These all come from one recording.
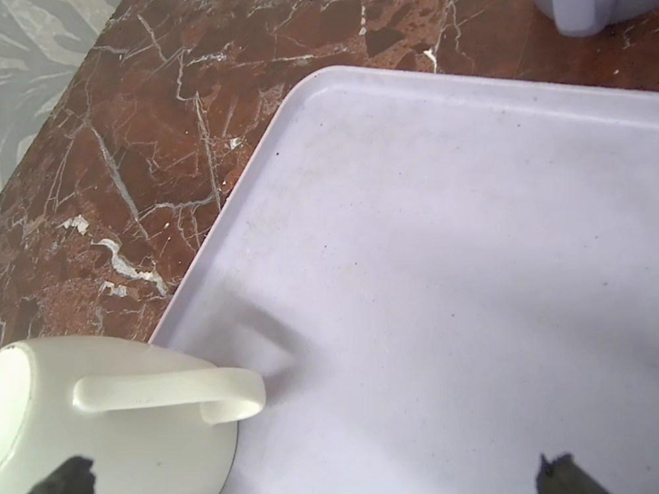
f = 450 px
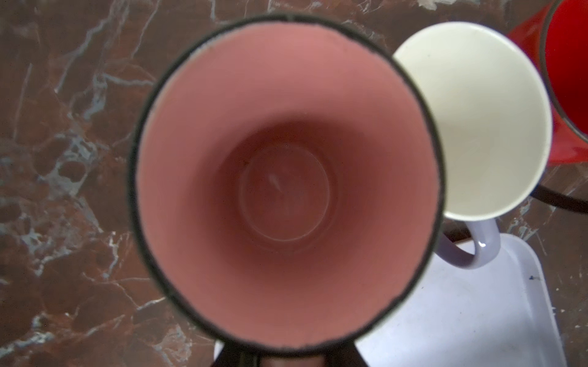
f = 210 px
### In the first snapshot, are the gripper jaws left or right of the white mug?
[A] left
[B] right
[B]

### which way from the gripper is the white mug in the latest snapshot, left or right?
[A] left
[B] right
[B]

